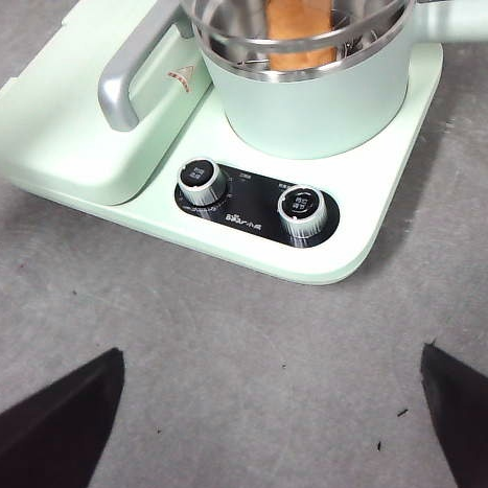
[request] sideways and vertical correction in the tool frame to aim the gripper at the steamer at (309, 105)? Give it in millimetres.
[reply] 26 millimetres to the right, then 48 millimetres up
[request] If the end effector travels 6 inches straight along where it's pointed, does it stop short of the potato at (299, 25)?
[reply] yes
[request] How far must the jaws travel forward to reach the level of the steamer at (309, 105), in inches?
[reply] approx. 9.1 inches
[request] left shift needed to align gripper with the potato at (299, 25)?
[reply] no
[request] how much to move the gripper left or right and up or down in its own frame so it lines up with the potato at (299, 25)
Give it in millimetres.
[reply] 19 millimetres to the right, then 98 millimetres up
